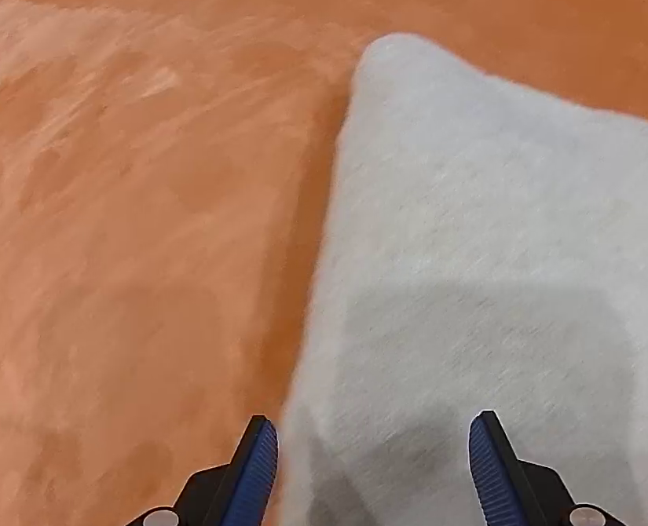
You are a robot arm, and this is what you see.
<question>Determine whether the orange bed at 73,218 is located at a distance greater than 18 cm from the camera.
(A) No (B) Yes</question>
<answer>B</answer>
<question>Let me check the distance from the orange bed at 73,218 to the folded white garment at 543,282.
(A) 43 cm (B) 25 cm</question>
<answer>B</answer>
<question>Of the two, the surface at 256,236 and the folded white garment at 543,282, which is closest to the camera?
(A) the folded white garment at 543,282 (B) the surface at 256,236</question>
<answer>A</answer>
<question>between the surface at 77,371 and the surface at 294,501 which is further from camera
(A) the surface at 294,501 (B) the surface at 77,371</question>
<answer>B</answer>
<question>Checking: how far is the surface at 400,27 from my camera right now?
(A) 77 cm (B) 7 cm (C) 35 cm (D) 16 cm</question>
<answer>C</answer>
